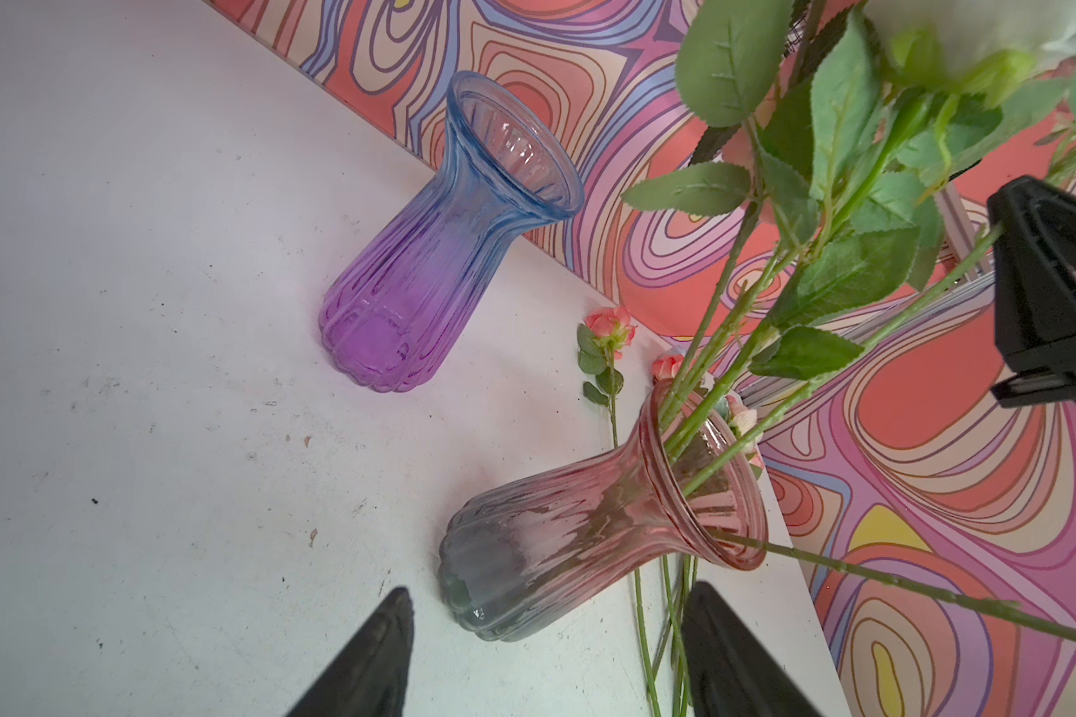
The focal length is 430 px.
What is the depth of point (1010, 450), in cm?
64.9
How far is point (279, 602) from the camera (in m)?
0.26
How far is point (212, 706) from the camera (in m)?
0.22
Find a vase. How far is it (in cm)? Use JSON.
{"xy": [505, 184], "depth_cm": 22.8}
